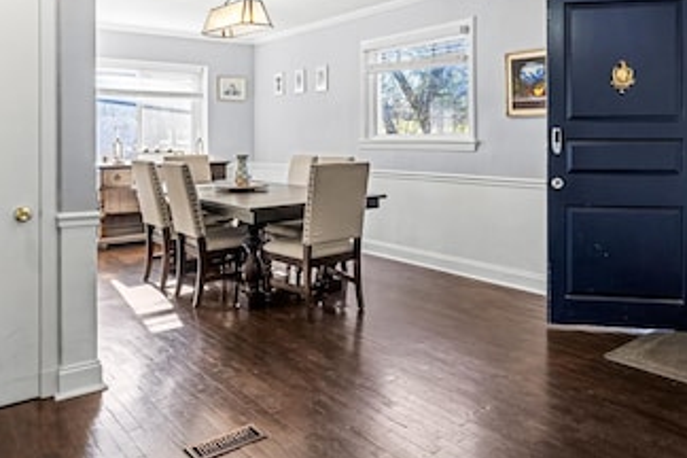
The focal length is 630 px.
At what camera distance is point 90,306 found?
3155mm

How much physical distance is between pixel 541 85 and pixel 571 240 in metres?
1.29

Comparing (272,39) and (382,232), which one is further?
(272,39)

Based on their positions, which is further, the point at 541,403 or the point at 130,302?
the point at 130,302

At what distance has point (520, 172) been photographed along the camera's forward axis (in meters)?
4.64

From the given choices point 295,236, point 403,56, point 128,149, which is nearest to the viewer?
point 295,236

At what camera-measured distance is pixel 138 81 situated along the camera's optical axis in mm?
7369

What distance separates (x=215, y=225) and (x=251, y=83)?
3467 millimetres

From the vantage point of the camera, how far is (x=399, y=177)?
19.1 ft

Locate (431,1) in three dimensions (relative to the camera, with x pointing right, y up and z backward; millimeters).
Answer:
(777, 2006, -5257)

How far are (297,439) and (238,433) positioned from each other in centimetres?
25

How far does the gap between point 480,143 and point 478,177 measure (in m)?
0.28

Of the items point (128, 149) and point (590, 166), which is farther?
point (128, 149)

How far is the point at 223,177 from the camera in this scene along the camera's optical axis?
24.1 ft

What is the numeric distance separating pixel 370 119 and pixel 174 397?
12.3 feet

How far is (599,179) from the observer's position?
11.9ft

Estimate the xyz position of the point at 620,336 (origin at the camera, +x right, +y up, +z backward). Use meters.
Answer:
(1.63, -0.62, -3.61)

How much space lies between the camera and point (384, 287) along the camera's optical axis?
4.91m

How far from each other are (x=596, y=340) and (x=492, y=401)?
3.53 feet

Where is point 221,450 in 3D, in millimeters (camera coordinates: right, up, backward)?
(-434, -808, -2552)

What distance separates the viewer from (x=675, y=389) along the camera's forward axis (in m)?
2.84

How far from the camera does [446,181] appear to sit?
531 centimetres

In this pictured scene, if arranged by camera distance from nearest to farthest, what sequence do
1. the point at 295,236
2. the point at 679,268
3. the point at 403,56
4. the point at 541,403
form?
the point at 541,403 < the point at 679,268 < the point at 295,236 < the point at 403,56
